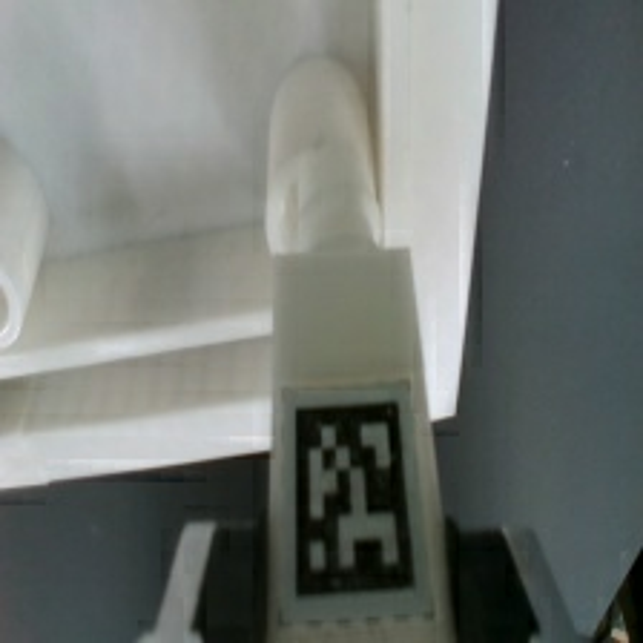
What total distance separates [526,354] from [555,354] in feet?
0.045

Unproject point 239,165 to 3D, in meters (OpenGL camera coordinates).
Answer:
(-0.030, 0.030, -0.157)

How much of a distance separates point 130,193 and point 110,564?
7.68 inches

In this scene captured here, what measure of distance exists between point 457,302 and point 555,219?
0.056 metres

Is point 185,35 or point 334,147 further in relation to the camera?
point 185,35

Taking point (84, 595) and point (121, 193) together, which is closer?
point (121, 193)

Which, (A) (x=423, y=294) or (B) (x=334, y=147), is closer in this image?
(B) (x=334, y=147)

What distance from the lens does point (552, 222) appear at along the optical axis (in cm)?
17.9

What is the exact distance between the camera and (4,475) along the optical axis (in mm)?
191

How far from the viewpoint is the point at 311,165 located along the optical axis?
0.363ft

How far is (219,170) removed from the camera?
0.158m

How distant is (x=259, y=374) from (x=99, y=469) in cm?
7.4

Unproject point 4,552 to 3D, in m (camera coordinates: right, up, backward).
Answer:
(-0.208, -0.086, -0.292)

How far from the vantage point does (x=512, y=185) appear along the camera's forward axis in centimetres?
17.1

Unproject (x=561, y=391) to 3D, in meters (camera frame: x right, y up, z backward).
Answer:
(0.118, -0.021, -0.229)

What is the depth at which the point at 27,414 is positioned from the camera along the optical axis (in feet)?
0.606

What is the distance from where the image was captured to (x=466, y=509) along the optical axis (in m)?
0.277

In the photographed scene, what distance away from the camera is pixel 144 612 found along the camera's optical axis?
0.336 meters

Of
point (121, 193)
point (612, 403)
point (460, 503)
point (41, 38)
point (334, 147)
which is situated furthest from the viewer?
point (460, 503)

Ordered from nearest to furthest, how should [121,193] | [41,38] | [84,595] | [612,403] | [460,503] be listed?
[41,38] → [121,193] → [612,403] → [460,503] → [84,595]

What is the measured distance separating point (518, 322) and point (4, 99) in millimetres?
203

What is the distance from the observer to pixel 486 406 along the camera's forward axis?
0.232m

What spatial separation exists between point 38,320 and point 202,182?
0.215 ft
